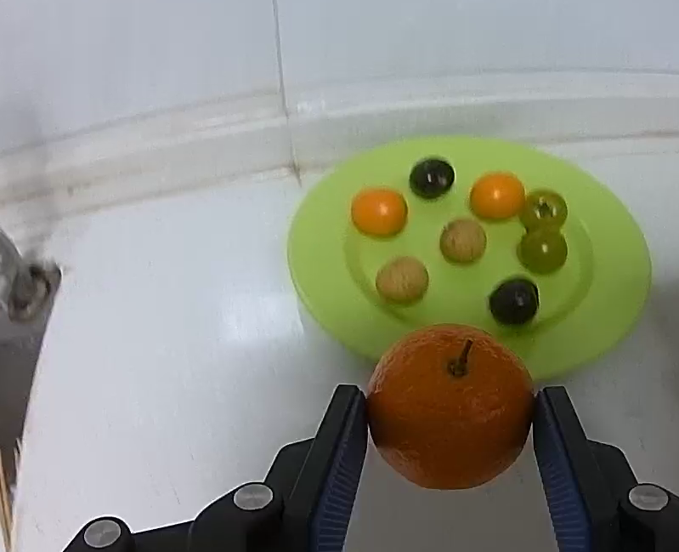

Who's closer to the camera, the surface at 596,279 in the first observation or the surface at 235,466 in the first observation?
The surface at 235,466 in the first observation.
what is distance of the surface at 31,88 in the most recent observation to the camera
327 millimeters.
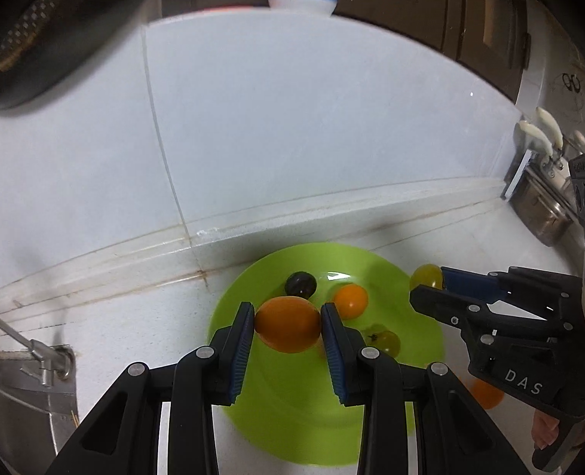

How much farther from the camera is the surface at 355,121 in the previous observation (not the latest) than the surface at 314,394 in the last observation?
214 millimeters.
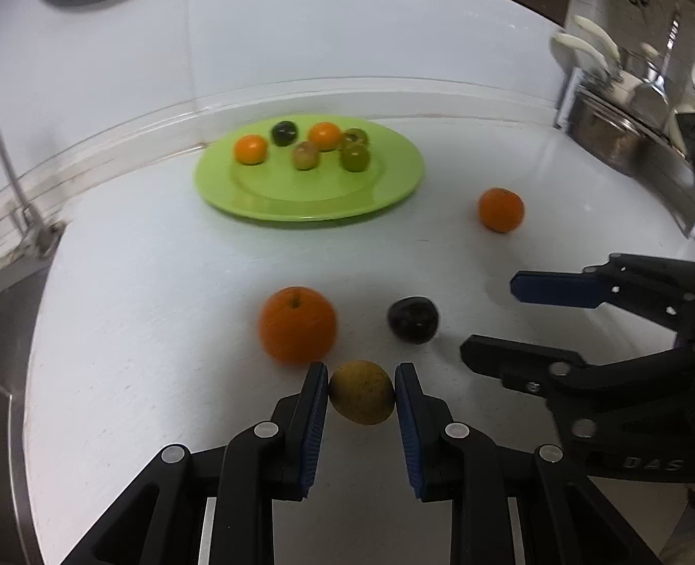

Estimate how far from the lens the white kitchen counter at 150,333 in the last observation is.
166 millimeters.
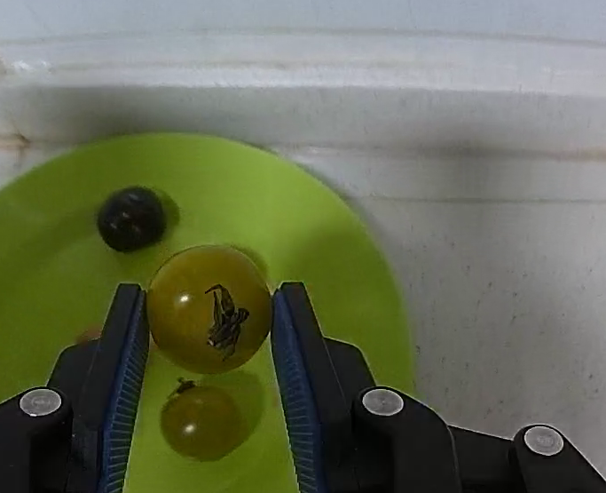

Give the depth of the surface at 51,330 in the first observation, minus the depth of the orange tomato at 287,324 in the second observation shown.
198 millimeters.
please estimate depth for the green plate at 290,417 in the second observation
142 millimeters.
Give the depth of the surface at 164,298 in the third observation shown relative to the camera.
184 millimeters.
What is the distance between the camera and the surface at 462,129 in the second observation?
249 millimeters.
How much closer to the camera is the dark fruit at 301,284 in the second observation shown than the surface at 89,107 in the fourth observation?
49 millimeters.
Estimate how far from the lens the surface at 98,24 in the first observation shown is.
306 millimeters.
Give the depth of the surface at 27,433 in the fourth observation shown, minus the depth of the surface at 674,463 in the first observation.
-135 millimeters.
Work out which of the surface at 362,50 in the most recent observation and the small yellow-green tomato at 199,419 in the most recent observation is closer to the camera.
The small yellow-green tomato at 199,419 in the most recent observation.
